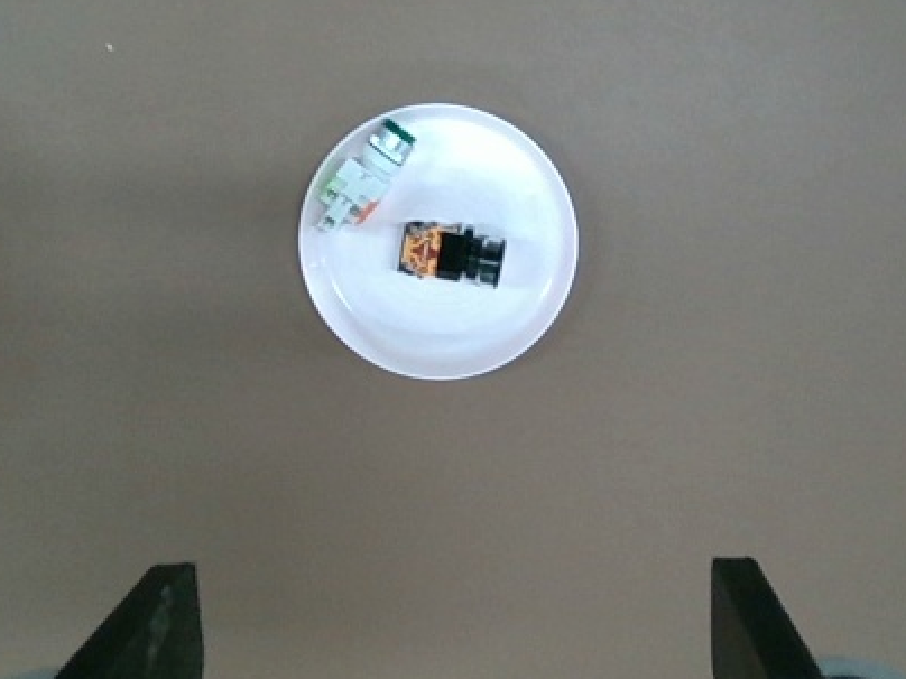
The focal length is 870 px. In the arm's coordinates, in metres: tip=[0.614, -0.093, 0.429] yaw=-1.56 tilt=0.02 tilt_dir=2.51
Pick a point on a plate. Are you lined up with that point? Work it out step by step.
Plate: pixel (474, 169)
Spot straight below the gripper: (498, 266)
Offset right in the picture ≈ -0.015 m
Offset up in the picture ≈ 0.064 m
Picture right, in the arm's axes = (cos(yaw), sin(yaw)) = (cos(-1.56), sin(-1.56)) = (0.011, -1.000)
Picture up, in the arm's axes = (-sin(yaw), cos(yaw)) = (1.000, 0.011)
Move = offset right · picture right + offset up · picture up = -0.015 · (0.011, -1.000) + 0.064 · (1.000, 0.011) = (0.064, 0.016) m
Target = tip + move = (0.614, -0.093) + (0.064, 0.016) = (0.678, -0.077) m
Length of the move = √(0.064² + 0.016²) = 0.066 m
Lined up (within 0.02 m)? 0.066 ≥ 0.02, so no
